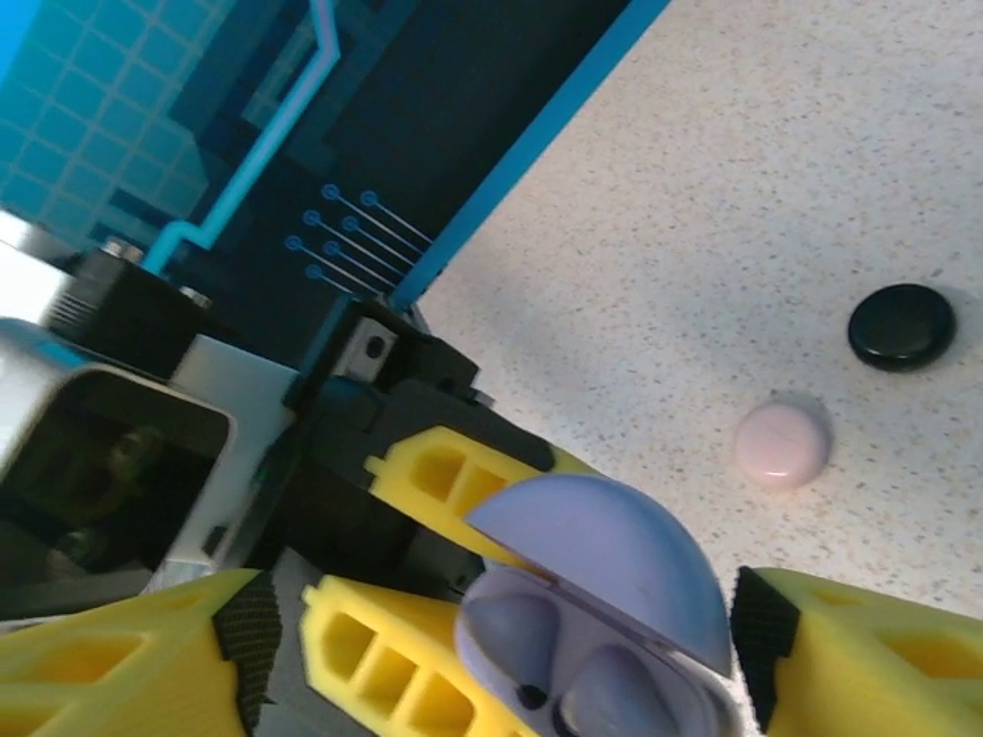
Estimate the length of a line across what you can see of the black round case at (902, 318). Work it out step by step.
Real span: about 4.7 cm
Edge pixels: (902, 284), (902, 370)
Apparent span = 370 - 284 = 86 px
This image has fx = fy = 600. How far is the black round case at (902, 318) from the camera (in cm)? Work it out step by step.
Distance = focal length * real span / apparent span = 600 * 4.7 / 86 = 32.8 cm
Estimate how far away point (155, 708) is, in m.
0.06
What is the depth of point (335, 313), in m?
0.15
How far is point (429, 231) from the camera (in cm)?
73.1
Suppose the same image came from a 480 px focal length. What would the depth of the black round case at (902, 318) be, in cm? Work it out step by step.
Distance = focal length * real span / apparent span = 480 * 4.7 / 86 = 26.2 cm
